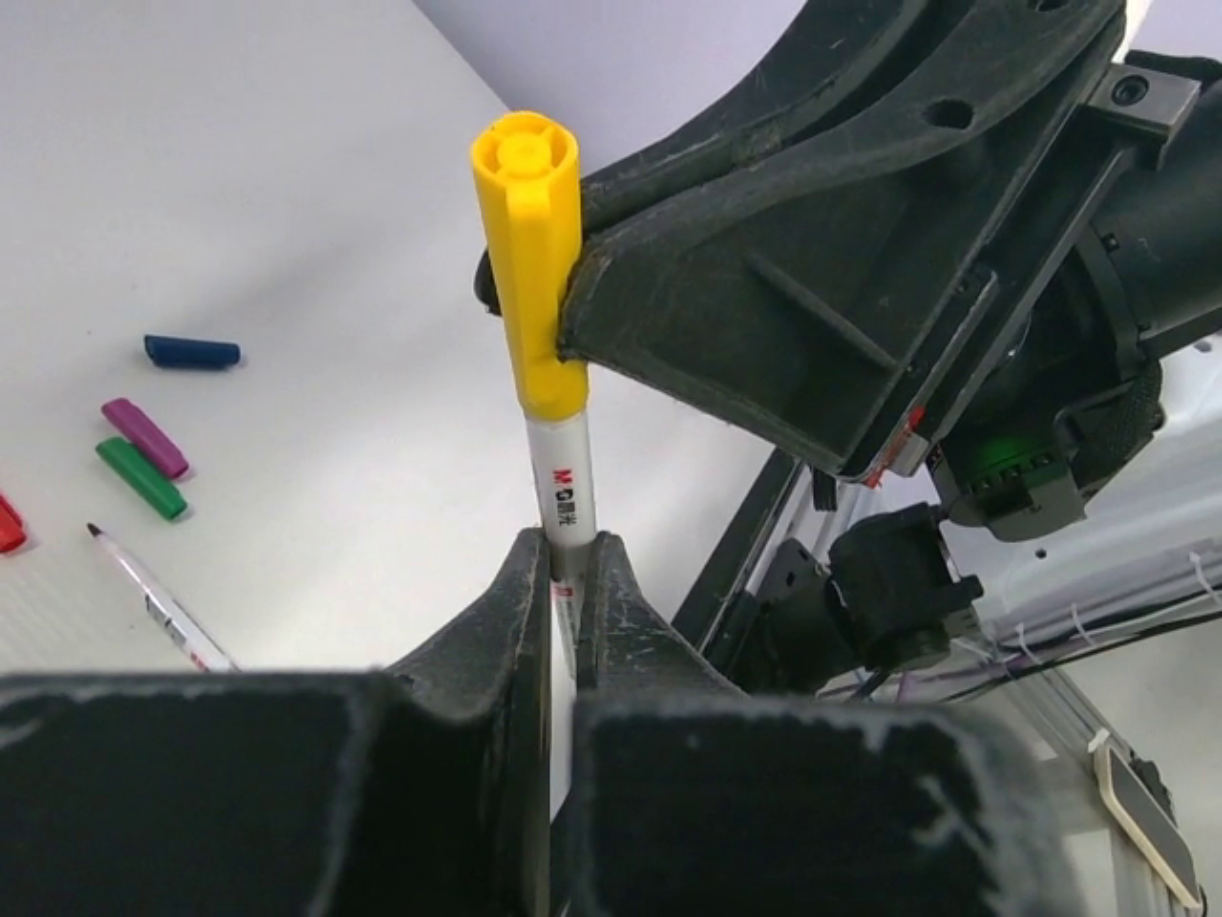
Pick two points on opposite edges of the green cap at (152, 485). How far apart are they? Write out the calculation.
Real size ≈ 4.3 cm
Endpoints: (105, 441), (180, 512)
Size in pixels = √((180 - 105)² + (512 - 441)²) = 103 px
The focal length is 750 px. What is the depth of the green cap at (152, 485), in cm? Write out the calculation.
Distance from the camera = focal length × real size / size in pixels = 750 × 4.3 / 103 = 31.3 cm
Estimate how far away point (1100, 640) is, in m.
0.676
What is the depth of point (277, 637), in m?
0.326
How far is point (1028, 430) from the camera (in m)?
0.248
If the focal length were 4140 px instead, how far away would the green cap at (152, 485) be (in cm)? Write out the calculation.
Distance from the camera = focal length × real size / size in pixels = 4140 × 4.3 / 103 = 172.8 cm
